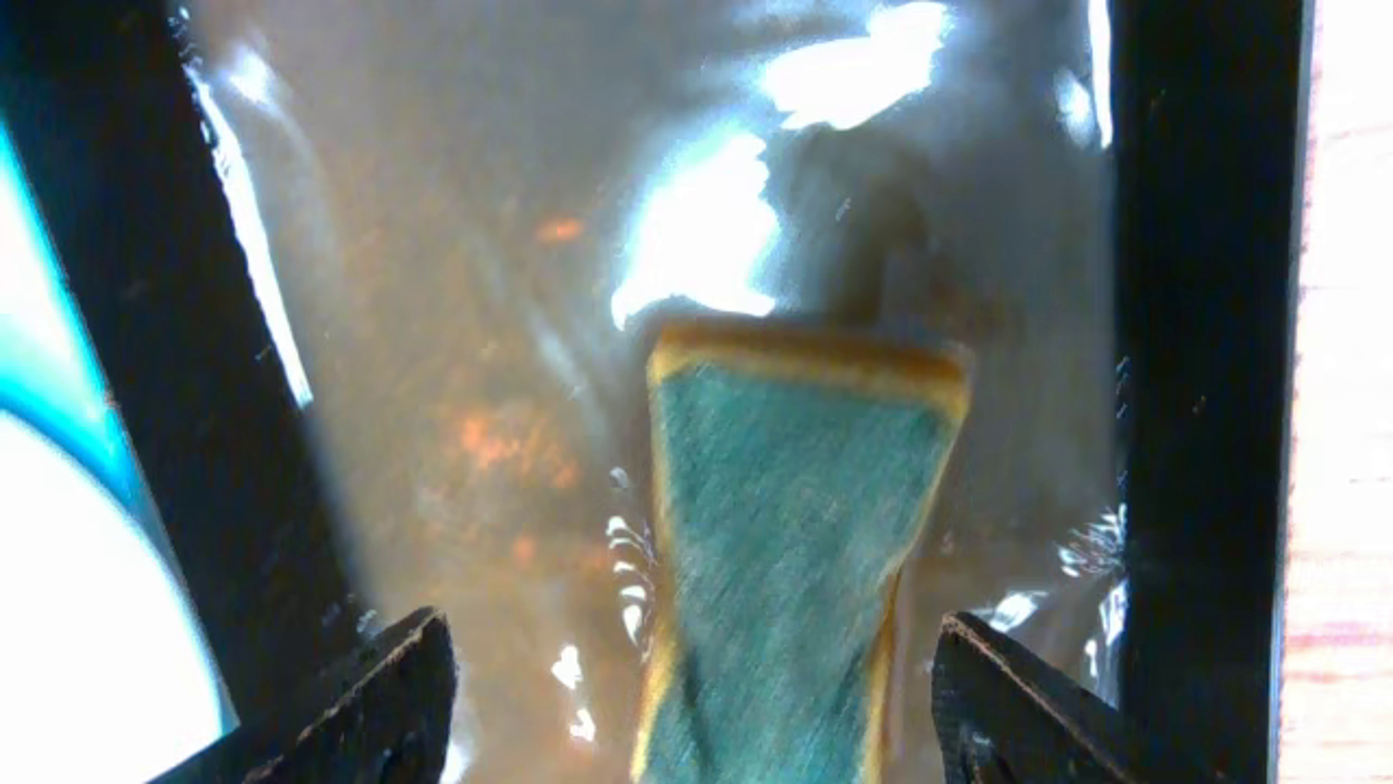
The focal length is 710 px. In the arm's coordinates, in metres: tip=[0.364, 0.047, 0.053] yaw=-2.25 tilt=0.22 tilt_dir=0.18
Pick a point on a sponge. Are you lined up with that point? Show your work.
Sponge: pixel (815, 508)
Going straight down, the gripper lands at: (735, 478)
Error right in the picture ≈ 0.017 m
Error up in the picture ≈ 0.002 m
Picture right, in the arm's axes = (cos(yaw), sin(yaw)) = (cos(-2.25), sin(-2.25)) = (-0.628, -0.778)
Picture up, in the arm's axes = (-sin(yaw), cos(yaw)) = (0.778, -0.628)
Move = error right · picture right + error up · picture up = 0.017 · (-0.628, -0.778) + 0.002 · (0.778, -0.628) = (-0.009, -0.014) m
Goal = tip + move = (0.364, 0.047) + (-0.009, -0.014) = (0.355, 0.033) m
Length of the move = √((-0.009)² + (-0.014)²) = 0.017 m
Lined up (within 0.02 m)? 0.017 < 0.02, so yes
